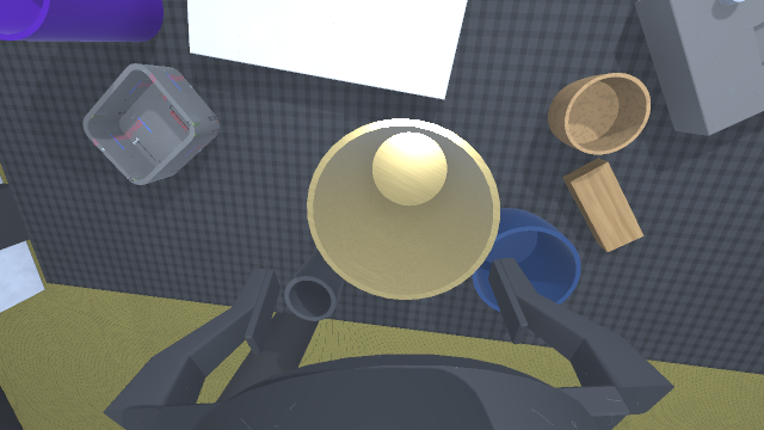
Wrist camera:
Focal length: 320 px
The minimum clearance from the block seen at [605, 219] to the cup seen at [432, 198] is 80 mm.
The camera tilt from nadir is 22 degrees.
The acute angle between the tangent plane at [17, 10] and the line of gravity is 8 degrees.
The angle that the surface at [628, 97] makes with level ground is 87 degrees.
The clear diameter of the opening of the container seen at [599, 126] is 42 mm.
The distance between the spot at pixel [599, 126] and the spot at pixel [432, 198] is 122 mm.
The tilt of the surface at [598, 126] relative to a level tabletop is 0 degrees.
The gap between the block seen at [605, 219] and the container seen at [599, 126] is 14 mm.
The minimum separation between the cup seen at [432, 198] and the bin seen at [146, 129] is 120 mm.
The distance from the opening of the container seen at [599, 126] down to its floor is 26 mm.
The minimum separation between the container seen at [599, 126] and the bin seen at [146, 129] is 247 mm.
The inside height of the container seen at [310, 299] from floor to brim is 55 mm.
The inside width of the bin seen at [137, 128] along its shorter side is 54 mm.
